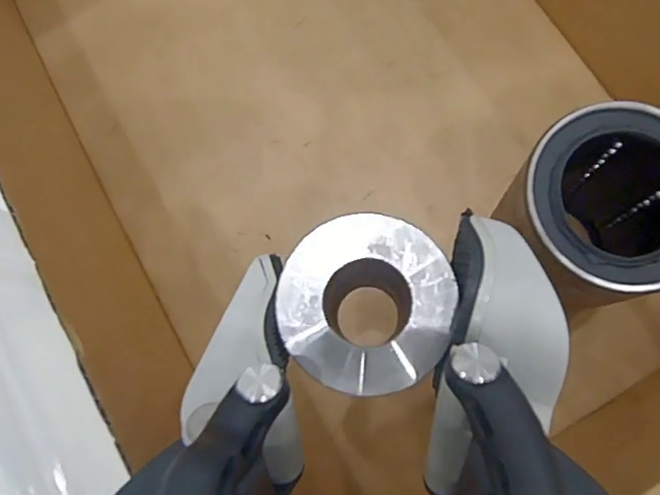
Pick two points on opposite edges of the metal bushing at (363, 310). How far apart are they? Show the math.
Actual size ≈ 4.0 cm
Endpoints: (347, 393), (382, 214)
Apparent size = √((382 - 347)² + (393 - 214)²) = 182 px
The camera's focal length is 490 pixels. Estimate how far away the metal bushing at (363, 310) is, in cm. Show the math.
Depth = focal length × actual size / apparent size = 490 × 4.0 / 182 = 10.8 cm
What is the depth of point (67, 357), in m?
0.124
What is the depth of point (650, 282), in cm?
11.7
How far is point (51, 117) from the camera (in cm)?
19.5
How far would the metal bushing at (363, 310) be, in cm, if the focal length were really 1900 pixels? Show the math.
Depth = focal length × actual size / apparent size = 1900 × 4.0 / 182 = 41.8 cm
